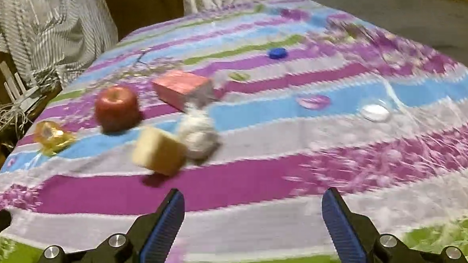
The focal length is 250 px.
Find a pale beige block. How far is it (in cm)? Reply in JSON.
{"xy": [158, 151], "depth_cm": 22.2}
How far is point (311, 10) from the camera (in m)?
0.697
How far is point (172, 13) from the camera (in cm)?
188.5
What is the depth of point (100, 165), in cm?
26.1
